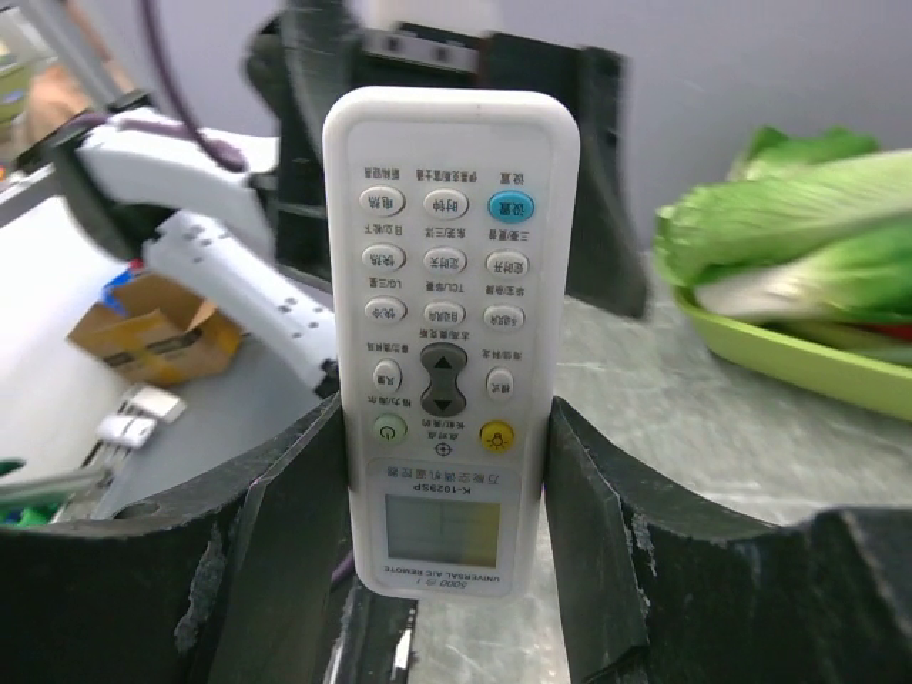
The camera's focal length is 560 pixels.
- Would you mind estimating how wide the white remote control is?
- 4.8 cm
